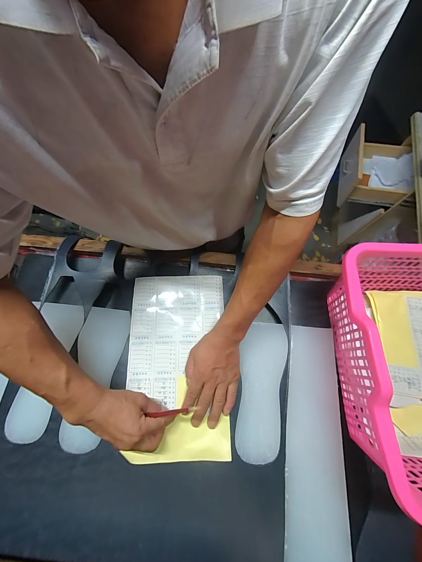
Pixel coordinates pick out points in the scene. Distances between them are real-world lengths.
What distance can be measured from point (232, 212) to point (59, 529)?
0.624 meters

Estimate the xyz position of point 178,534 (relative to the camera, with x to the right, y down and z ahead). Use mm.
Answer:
(-54, 422, 364)

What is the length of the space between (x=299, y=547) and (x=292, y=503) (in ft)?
0.183

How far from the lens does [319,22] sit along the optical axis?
0.545 feet

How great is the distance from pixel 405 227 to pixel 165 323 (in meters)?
1.144

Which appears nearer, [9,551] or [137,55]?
[137,55]

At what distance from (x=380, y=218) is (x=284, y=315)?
954mm

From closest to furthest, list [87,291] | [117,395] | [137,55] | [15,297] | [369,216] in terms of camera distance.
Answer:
[137,55] < [15,297] < [117,395] < [87,291] < [369,216]

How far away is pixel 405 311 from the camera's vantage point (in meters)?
0.456

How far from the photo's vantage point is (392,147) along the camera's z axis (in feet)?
3.473

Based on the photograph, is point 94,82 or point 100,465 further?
point 100,465

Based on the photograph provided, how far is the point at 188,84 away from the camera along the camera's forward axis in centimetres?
16.4

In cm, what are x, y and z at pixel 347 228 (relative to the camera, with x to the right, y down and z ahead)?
(75.9, -29.0, 121.7)

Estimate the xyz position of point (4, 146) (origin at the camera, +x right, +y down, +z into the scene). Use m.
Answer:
(-0.177, -0.116, 0.188)

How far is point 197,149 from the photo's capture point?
0.249 metres

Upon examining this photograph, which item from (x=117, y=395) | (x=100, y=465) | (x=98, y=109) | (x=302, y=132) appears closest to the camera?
(x=98, y=109)

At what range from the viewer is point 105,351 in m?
0.460

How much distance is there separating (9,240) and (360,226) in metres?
1.362

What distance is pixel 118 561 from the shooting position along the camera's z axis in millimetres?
355

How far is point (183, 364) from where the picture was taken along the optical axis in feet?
1.455

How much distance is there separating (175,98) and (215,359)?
14.51 inches

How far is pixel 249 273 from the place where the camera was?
1.185 ft

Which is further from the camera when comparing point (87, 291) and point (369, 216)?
point (369, 216)
